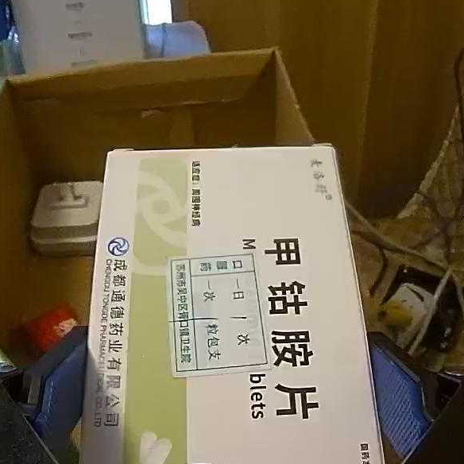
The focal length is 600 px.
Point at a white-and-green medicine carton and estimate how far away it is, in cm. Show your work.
Position in the image: (231, 318)
Edges: (89, 327), (365, 333)
Size in pixels = sqrt((365 - 89)**2 + (333 - 327)**2) = 276 px
Physical size ~ 6.1 cm
Distance from the camera = focal length * physical size / size in pixels = 600 * 6.1 / 276 = 13.3 cm
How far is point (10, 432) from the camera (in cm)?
7.3
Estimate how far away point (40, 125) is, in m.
0.444
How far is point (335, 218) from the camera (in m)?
0.147
